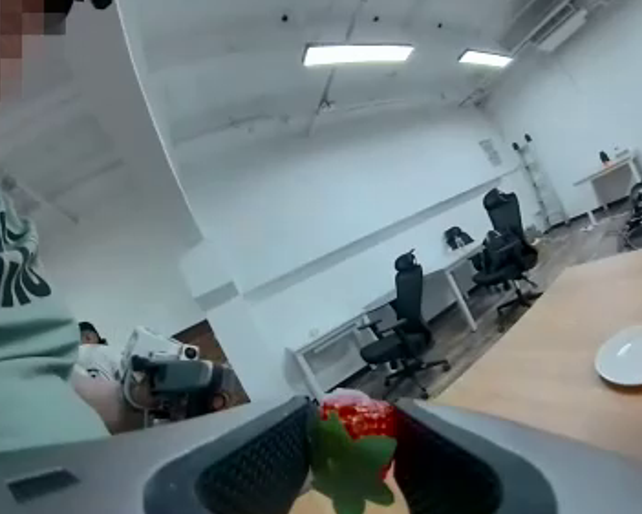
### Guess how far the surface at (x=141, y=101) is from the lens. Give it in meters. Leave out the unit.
1.035

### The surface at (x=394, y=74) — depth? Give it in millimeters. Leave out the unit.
3451

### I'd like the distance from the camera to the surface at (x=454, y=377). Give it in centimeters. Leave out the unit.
193.2

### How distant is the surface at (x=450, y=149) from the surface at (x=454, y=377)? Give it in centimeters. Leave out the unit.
384.7

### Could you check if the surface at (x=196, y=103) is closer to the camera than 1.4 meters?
no

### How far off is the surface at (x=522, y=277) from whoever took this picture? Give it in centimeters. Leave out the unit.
224.2

